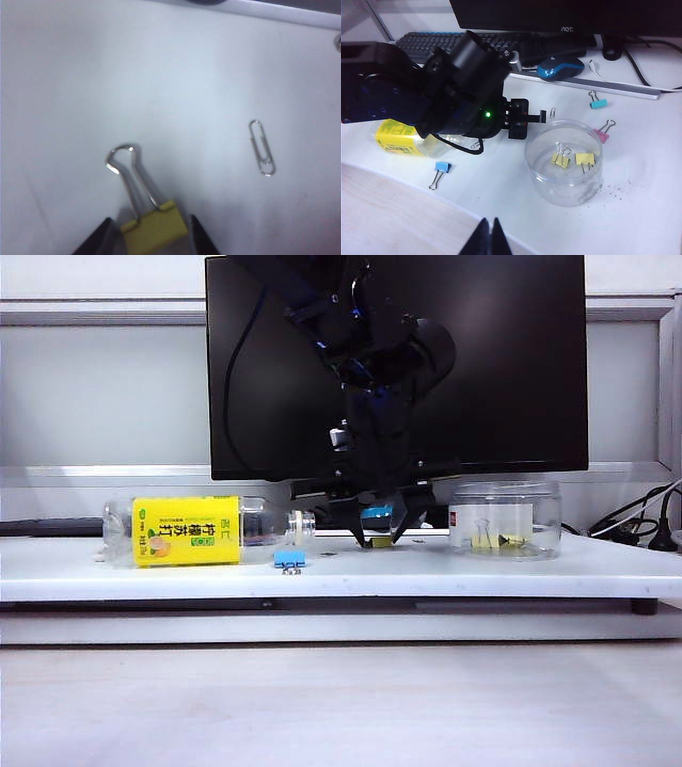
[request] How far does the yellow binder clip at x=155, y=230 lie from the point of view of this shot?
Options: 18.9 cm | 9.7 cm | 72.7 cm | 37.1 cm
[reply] 9.7 cm
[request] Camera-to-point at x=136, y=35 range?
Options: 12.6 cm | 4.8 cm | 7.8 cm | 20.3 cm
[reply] 12.6 cm
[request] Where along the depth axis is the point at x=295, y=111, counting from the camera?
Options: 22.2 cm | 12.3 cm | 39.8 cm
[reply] 12.3 cm
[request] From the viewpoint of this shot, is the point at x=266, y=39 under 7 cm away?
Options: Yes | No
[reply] No
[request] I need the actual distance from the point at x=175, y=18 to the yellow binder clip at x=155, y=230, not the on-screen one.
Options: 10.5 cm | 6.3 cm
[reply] 10.5 cm
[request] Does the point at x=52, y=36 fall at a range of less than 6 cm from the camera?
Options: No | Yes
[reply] No
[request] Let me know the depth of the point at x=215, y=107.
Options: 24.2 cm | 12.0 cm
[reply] 12.0 cm
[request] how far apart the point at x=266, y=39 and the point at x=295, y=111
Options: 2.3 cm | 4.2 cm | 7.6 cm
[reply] 4.2 cm
